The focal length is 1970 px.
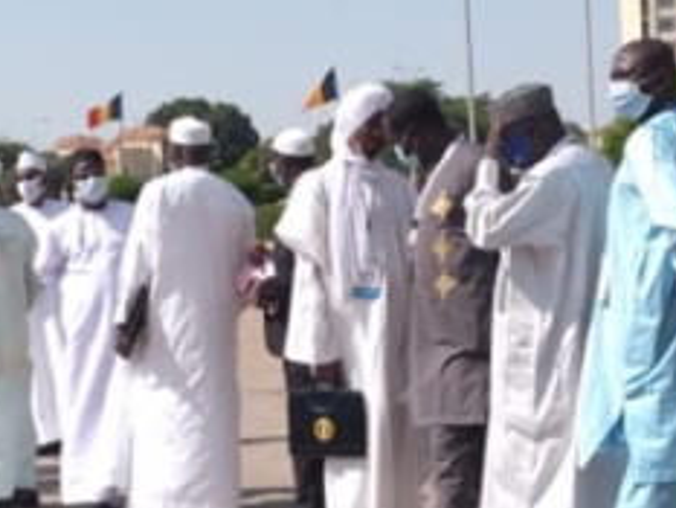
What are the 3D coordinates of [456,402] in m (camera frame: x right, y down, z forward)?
(0.42, 0.52, 6.98)

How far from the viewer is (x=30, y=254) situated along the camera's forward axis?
33.4ft

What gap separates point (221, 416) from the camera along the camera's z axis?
8.82 meters

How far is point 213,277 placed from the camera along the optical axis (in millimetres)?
8923

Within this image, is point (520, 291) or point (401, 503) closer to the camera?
point (520, 291)

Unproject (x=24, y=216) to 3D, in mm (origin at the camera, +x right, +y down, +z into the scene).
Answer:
(-1729, -208, 10819)

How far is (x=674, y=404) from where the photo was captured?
5.87 metres

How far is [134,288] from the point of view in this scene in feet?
29.0

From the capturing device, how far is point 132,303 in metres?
8.83

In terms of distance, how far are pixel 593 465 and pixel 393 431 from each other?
1.53 metres

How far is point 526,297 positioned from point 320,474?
231 centimetres

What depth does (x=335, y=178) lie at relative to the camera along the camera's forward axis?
7952 mm

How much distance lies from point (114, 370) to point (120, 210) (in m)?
1.31

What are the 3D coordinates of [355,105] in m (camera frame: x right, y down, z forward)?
(0.07, -0.59, 7.93)

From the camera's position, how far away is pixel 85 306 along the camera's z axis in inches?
405

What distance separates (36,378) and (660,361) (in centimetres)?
691

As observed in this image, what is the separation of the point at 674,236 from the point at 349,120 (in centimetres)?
231

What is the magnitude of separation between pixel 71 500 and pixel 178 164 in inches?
71.7

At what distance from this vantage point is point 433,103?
24.6 feet
